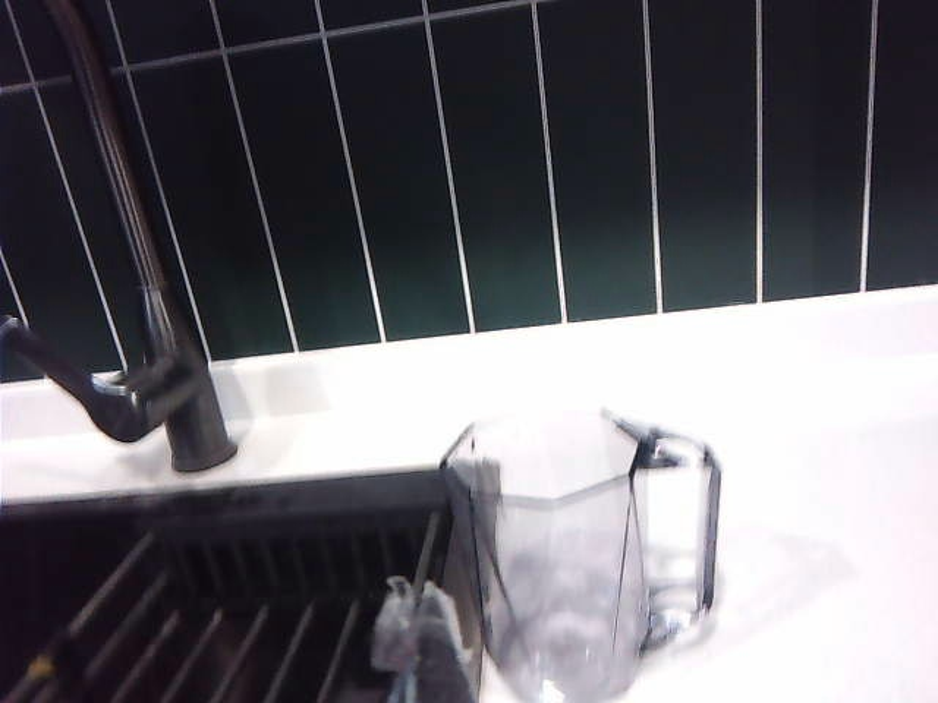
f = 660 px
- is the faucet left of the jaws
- yes
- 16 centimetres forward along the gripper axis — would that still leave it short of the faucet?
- yes
